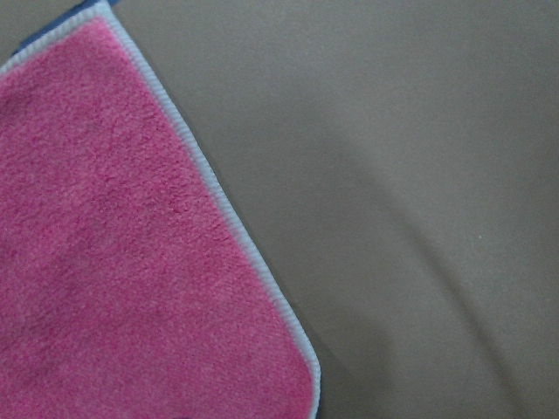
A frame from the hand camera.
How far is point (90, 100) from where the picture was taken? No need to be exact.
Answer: about 19 cm
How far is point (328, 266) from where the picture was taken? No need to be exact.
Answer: about 19 cm
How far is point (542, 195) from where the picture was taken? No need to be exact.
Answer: about 18 cm
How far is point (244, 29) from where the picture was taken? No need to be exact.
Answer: about 19 cm
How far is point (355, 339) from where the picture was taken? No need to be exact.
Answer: about 19 cm
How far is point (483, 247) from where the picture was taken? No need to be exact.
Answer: about 18 cm
